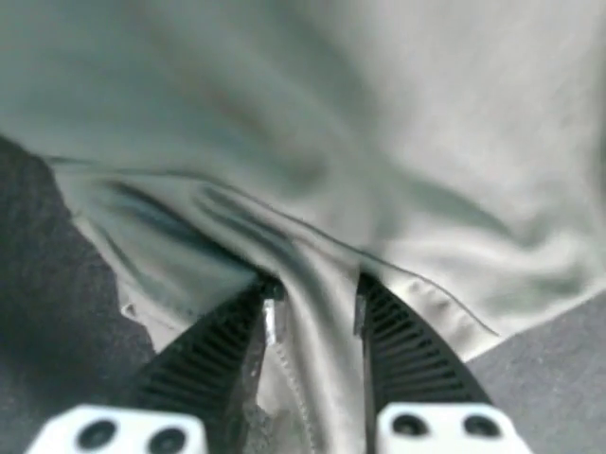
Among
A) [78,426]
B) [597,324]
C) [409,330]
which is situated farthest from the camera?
[597,324]

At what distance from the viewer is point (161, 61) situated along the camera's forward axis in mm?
109

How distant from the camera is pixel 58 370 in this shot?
17.4 cm

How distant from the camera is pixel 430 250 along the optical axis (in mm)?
128

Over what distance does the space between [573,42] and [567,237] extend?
5.5cm

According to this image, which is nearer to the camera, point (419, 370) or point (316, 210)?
point (419, 370)

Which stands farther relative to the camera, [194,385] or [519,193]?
[519,193]

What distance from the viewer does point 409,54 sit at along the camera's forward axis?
104mm

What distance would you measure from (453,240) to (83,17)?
0.114m

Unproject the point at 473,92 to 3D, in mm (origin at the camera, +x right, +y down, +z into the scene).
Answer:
(44, -33, 109)

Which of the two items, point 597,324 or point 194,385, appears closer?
point 194,385

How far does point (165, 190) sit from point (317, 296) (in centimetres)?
5.6

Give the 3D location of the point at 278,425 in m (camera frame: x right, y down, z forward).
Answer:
(-0.007, 0.078, 0.165)

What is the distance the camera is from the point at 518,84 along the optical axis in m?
0.108

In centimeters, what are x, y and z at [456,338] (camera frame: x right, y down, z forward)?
(5.2, 3.9, 14.3)

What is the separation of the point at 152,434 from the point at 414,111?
0.093 m

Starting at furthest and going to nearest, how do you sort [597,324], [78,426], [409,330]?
[597,324]
[409,330]
[78,426]

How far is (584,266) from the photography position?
0.425 feet

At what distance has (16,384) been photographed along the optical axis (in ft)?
0.589

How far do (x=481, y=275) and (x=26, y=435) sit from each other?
0.675ft

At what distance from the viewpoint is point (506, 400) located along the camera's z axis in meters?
0.174

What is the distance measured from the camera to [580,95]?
0.356ft
